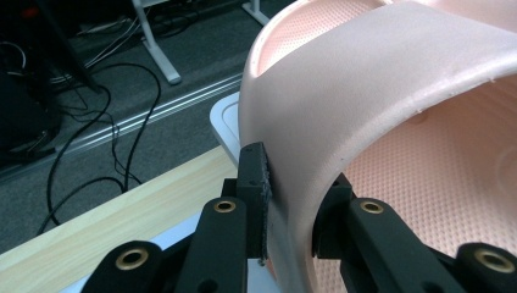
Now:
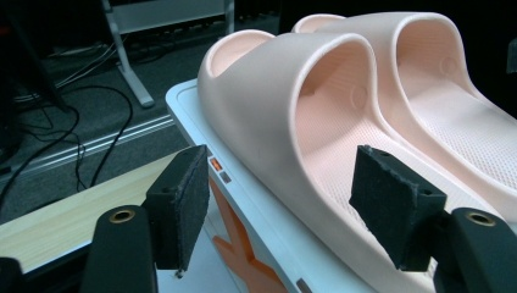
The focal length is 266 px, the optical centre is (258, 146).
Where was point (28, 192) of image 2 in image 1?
[72, 171]
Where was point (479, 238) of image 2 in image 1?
on the gripper
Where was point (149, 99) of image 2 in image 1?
[176, 76]
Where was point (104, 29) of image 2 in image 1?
[127, 4]
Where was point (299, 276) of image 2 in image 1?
out of view
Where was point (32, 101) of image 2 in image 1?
[65, 82]
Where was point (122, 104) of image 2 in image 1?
[150, 81]
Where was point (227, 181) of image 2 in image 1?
hidden
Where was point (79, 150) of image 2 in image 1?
[114, 130]
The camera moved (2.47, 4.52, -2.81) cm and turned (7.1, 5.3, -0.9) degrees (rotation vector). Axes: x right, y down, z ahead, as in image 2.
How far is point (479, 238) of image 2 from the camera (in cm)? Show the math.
In image 1: it moves with the camera, so can't triangulate
Estimated depth ≈ 5.8 cm
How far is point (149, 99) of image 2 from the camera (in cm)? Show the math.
In image 1: (176, 76)
Lens distortion: small
With the camera's turn undone = (176, 76) rotated by (-7.1, -5.3, 0.9) degrees = (152, 107)
Disparity in y = 107 - 99 = 8 px, too small to triangulate
Estimated depth ≈ 148.0 cm
